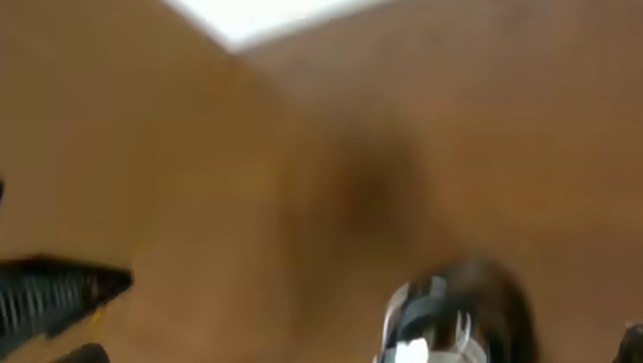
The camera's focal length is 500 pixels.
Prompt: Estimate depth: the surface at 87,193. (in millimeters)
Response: 971 millimetres

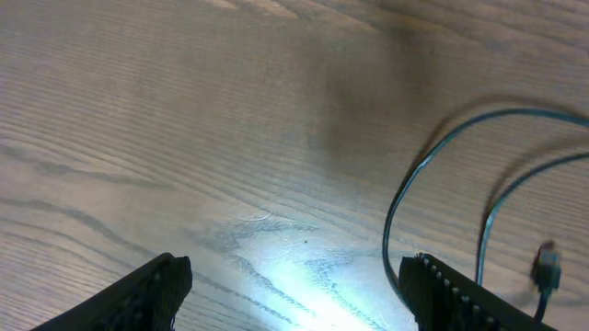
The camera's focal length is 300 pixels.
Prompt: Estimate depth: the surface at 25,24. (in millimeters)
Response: 322 millimetres

